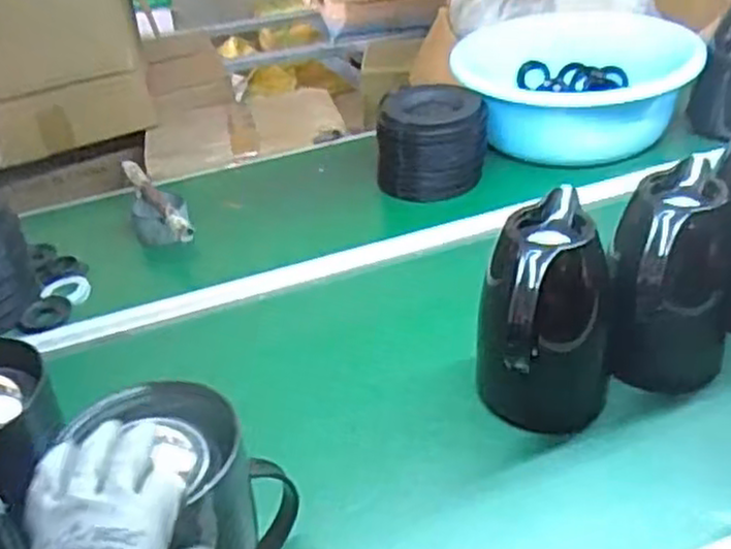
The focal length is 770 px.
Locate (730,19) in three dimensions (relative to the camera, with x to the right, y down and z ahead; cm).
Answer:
(54.0, -37.8, 114.0)

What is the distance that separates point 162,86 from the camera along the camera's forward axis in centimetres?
189.0

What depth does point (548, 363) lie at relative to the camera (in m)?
0.684

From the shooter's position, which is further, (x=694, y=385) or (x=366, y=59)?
(x=366, y=59)

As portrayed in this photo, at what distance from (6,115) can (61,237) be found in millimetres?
683

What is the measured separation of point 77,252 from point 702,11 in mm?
1340

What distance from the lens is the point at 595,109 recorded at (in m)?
1.187

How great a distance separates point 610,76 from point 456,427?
83.8cm

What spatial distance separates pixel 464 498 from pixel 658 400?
0.723ft

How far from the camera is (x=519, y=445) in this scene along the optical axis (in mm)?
707

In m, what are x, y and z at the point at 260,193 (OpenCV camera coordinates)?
(-0.163, -0.126, 1.198)

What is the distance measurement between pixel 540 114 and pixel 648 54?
29.3 cm

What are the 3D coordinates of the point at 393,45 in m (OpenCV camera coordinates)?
(0.097, -0.778, 2.622)

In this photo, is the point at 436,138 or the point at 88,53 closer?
the point at 436,138

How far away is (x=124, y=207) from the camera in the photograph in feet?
3.692

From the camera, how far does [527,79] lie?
1349 millimetres

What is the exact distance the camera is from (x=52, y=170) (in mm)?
1749

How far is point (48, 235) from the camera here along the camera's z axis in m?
1.048

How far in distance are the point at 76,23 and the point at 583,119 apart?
41.10 inches

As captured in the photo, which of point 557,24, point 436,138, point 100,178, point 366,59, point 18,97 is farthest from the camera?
point 366,59

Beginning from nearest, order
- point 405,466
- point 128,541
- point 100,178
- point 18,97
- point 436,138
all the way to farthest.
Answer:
point 128,541
point 405,466
point 436,138
point 18,97
point 100,178

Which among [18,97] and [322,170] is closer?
[322,170]

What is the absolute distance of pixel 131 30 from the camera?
1629 millimetres
